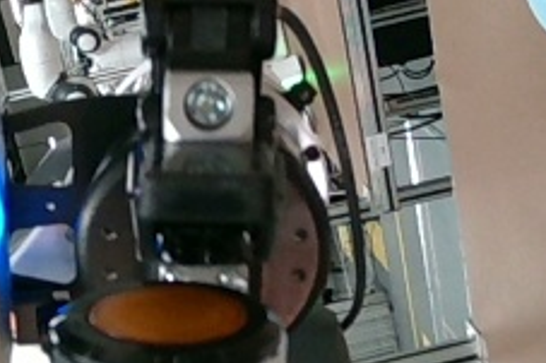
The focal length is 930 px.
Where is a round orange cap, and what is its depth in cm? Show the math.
Pixel: (167, 320)
Edges: (90, 314), (248, 314)
Apparent span = 248 - 90 = 158 px
True span ~ 2.6 cm
Depth = focal length * true span / apparent span = 930 * 2.6 / 158 = 15.3 cm
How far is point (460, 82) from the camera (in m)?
1.327
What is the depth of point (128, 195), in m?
0.334
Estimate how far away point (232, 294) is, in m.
0.163
